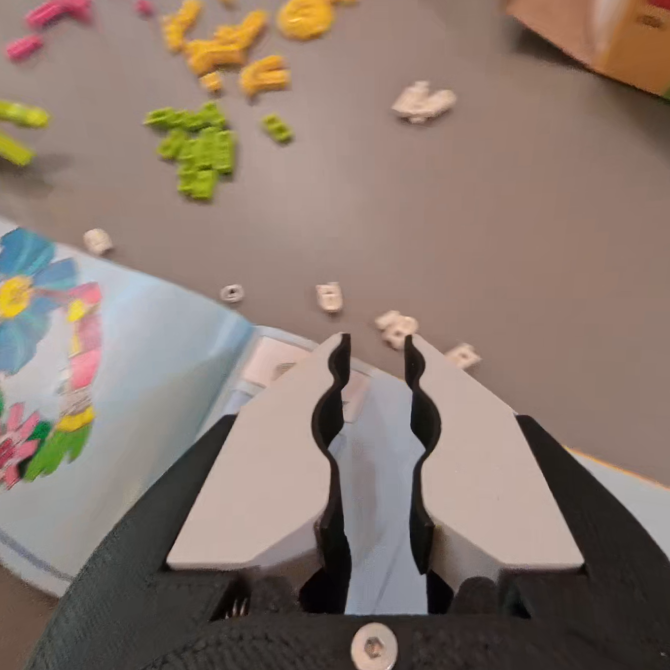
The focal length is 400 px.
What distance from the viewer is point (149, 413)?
6.76 inches

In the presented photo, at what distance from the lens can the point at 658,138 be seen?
7.41 inches

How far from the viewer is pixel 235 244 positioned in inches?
8.20

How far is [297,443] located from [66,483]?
0.13 metres

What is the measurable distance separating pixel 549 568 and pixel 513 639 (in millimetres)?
16

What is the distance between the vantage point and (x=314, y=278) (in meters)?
0.19

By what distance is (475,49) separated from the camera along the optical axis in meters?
0.23

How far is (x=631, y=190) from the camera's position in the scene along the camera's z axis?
0.18m

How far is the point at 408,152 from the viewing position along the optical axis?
21.1cm

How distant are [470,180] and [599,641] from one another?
0.639ft

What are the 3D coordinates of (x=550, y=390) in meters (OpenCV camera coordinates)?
(0.090, 0.023, 0.155)

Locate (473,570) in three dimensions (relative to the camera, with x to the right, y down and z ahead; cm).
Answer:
(2.3, 3.9, 6.0)

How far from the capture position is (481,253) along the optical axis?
0.601 ft

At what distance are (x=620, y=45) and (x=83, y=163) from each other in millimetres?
282

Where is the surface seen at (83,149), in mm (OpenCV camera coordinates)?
(-136, -100, 249)

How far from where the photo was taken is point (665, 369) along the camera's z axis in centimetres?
14.9

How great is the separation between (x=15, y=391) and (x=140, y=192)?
0.11 meters

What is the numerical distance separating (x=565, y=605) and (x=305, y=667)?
38 millimetres
